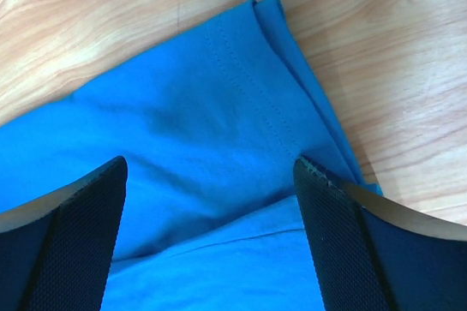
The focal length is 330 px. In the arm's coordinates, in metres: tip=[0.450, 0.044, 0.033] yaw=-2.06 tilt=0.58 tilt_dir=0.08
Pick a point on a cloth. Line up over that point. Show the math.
Cloth: pixel (211, 115)
Spot straight below the gripper: (218, 157)
Error right in the picture ≈ -0.003 m
Error up in the picture ≈ 0.021 m
Picture right, in the arm's axes = (cos(yaw), sin(yaw)) = (cos(-2.06), sin(-2.06)) = (-0.470, -0.883)
Picture up, in the arm's axes = (-sin(yaw), cos(yaw)) = (0.883, -0.470)
Move = error right × picture right + error up × picture up = -0.003 × (-0.470, -0.883) + 0.021 × (0.883, -0.470) = (0.020, -0.007) m
Target = tip + move = (0.450, 0.044) + (0.020, -0.007) = (0.470, 0.037) m
Length of the move = √(0.020² + (-0.007)²) = 0.021 m
Lined up before moving (within 0.02 m)? 0.021 ≥ 0.02, so no
